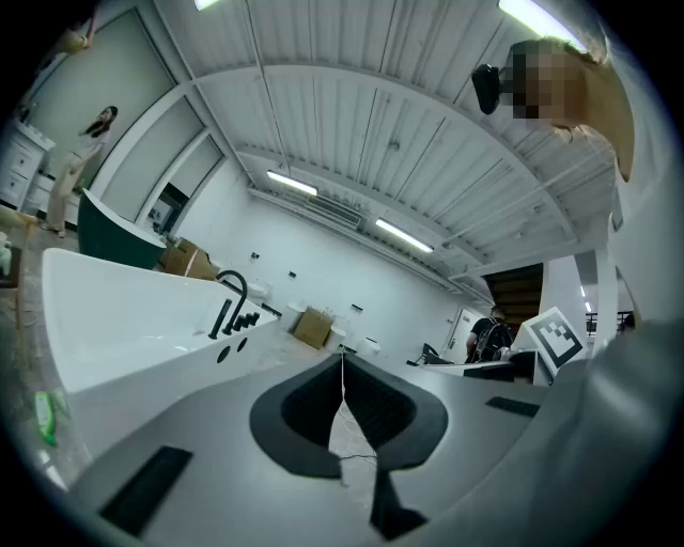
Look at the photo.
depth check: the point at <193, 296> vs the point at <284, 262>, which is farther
the point at <284, 262>
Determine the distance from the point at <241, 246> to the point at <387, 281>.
12.9 feet
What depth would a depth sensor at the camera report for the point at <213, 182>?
8.5 feet
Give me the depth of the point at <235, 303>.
4.5 feet
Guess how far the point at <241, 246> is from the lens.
12.7 feet
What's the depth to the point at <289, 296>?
12.4 feet
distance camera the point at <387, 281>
13.0 feet
